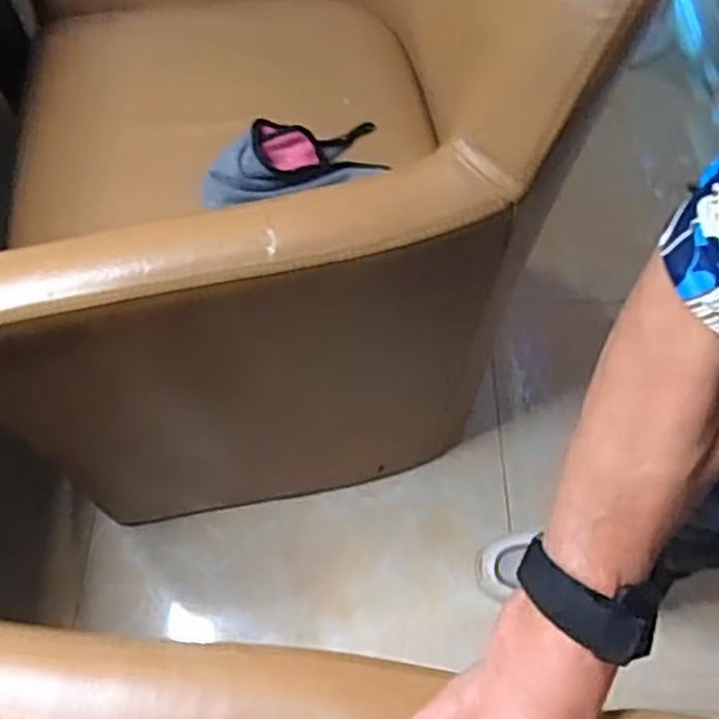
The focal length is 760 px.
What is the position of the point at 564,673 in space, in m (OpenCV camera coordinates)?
(0.090, 0.138, 0.364)

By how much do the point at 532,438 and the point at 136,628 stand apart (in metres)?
0.638

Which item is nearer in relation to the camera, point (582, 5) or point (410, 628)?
point (582, 5)

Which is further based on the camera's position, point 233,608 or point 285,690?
point 233,608

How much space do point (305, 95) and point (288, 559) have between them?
628mm

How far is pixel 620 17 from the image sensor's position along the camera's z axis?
0.484 metres

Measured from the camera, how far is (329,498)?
1.127m

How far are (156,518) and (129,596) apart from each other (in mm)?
146

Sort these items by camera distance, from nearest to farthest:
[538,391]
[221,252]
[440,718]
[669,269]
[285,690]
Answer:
[669,269] → [440,718] → [285,690] → [221,252] → [538,391]

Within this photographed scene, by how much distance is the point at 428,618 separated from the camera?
3.612 ft

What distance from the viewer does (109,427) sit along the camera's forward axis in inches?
29.89

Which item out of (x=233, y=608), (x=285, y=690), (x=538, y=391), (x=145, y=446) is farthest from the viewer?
(x=538, y=391)

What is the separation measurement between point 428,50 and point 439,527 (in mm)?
658

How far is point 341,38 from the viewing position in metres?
0.877

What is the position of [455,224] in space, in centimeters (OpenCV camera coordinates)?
(7.4, -10.8, 60.3)

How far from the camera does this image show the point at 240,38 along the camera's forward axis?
81.9 cm

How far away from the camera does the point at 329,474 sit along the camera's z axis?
43.49 inches

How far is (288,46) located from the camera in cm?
84.4

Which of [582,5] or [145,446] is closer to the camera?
[582,5]

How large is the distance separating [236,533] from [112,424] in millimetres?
383

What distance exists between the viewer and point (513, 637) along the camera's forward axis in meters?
0.381

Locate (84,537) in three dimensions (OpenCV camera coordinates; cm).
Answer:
(-39.9, 25.3, 110.8)

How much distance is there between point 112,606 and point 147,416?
0.475m
